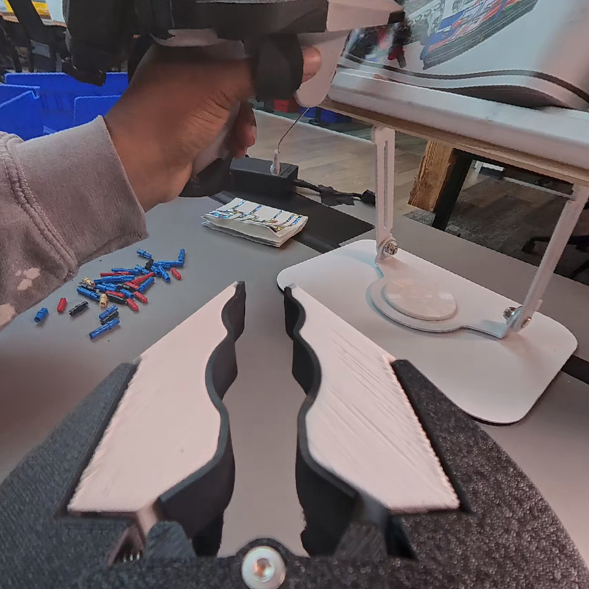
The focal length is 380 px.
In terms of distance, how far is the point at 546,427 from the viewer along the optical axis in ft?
0.829

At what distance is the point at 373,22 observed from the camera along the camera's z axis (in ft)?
0.810

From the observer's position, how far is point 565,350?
318 mm

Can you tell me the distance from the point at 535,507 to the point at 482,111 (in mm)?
202

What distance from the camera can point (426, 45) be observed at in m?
0.244

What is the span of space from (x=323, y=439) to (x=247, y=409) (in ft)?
0.552

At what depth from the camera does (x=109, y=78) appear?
67.0 cm

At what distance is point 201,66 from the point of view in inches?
8.89

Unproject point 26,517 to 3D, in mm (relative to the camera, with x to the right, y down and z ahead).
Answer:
(-43, 36, 55)

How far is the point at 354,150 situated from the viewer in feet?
12.605

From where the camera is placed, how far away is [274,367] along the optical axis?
26.6cm

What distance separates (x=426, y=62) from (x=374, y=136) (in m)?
0.075

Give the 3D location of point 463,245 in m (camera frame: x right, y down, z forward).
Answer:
(0.201, -0.055, 0.482)

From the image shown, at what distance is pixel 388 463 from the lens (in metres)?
0.070

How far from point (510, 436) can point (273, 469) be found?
0.152 meters

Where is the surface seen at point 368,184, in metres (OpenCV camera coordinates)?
(0.538, -0.799, 2.970)
